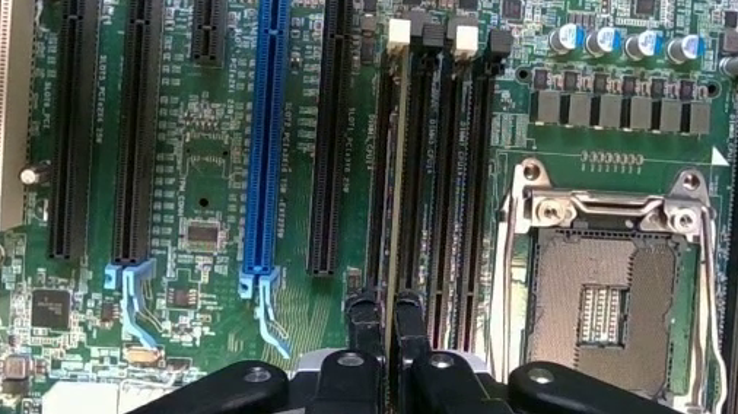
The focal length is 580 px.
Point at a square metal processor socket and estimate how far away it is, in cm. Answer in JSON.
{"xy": [608, 293], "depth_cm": 19.2}
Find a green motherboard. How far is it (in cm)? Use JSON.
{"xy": [199, 165], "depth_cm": 18.7}
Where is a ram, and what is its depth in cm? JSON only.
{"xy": [393, 165], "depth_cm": 18.8}
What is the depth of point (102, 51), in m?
0.184
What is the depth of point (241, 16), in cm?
18.7
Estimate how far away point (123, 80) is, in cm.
17.9
